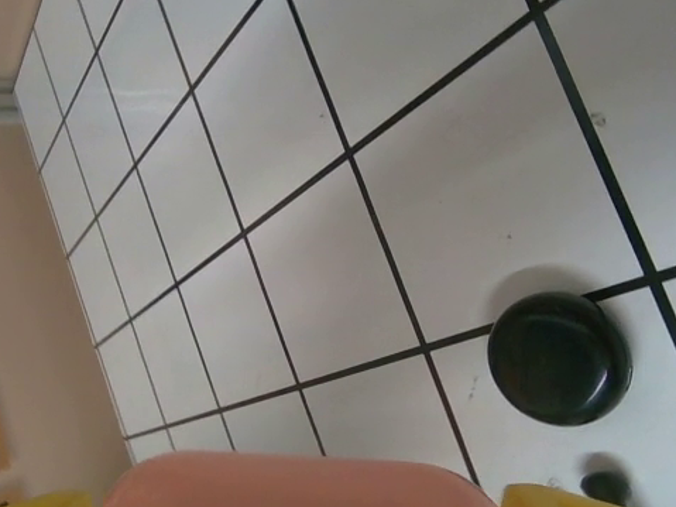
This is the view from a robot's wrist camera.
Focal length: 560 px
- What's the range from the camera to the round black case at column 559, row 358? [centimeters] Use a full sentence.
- The distance from the camera to the round black case at column 559, row 358 is 19.4cm.
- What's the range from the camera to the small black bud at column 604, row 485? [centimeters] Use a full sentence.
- The distance from the camera to the small black bud at column 604, row 485 is 20.4cm.
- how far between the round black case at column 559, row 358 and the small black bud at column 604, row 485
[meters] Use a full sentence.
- The Euclidean distance from the round black case at column 559, row 358 to the small black bud at column 604, row 485 measures 0.054m.
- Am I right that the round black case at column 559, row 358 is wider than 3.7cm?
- Yep
